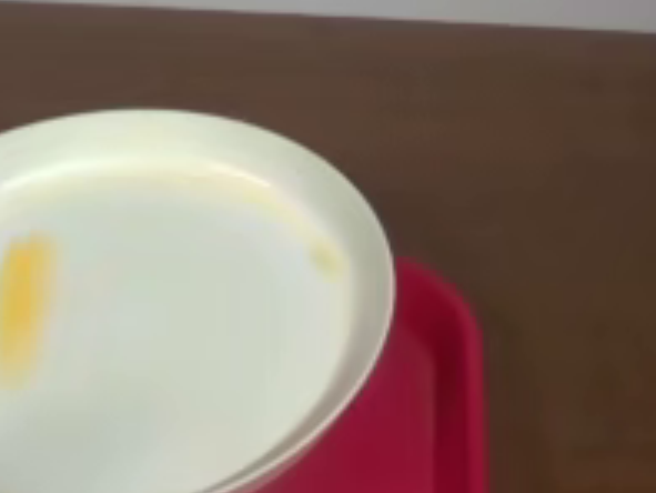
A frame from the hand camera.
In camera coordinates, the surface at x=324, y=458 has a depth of 336mm.
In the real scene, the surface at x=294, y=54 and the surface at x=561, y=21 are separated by 158mm, point to point.
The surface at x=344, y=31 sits 599mm from the camera.
